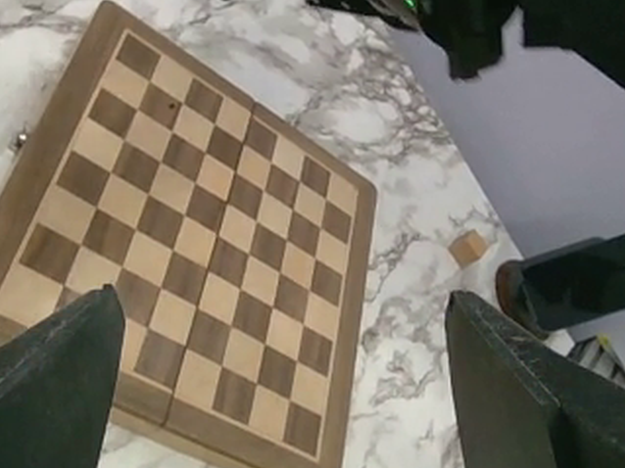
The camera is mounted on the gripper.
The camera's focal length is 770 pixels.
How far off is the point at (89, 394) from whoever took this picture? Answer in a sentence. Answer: The depth of the point at (89, 394) is 12.9 centimeters.
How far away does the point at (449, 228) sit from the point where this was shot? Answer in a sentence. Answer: The point at (449, 228) is at a depth of 80.0 centimeters.
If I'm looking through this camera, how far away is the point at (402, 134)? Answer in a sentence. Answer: The point at (402, 134) has a depth from the camera of 81.3 centimeters.
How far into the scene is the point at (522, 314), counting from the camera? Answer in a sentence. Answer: The point at (522, 314) appears at a camera distance of 80.1 centimeters.
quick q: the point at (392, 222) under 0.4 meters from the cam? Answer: No.
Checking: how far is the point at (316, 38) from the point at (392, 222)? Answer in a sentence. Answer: The distance from the point at (316, 38) to the point at (392, 222) is 20.6 centimeters.
